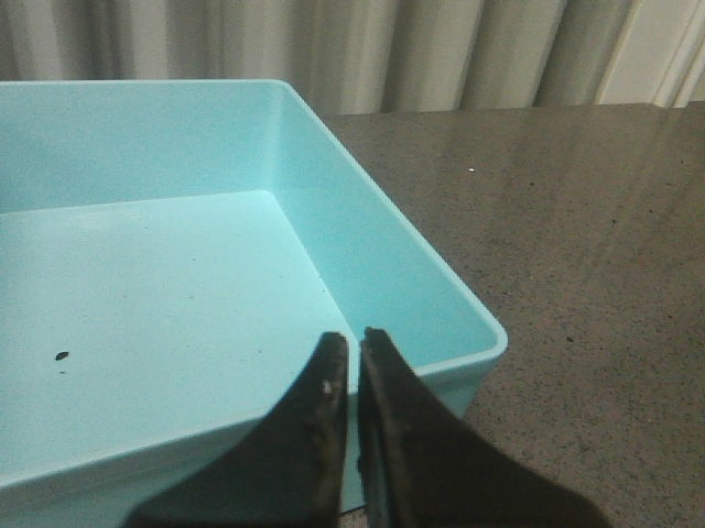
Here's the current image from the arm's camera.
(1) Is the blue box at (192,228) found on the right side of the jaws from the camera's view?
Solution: no
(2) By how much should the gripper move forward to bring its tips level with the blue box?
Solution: around 11.6 inches
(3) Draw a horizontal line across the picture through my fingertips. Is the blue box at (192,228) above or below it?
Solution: above
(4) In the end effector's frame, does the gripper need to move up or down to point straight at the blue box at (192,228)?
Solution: down
